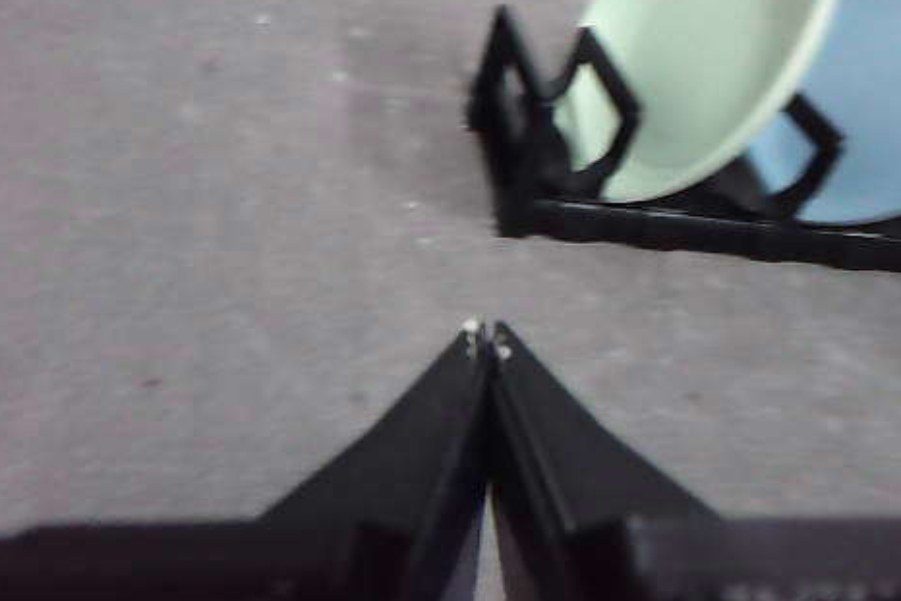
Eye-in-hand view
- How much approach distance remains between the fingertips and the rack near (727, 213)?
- Approximately 332 mm.
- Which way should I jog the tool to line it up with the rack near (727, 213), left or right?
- Right.
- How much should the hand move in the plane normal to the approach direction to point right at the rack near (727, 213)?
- Right by 134 mm / down by 118 mm.
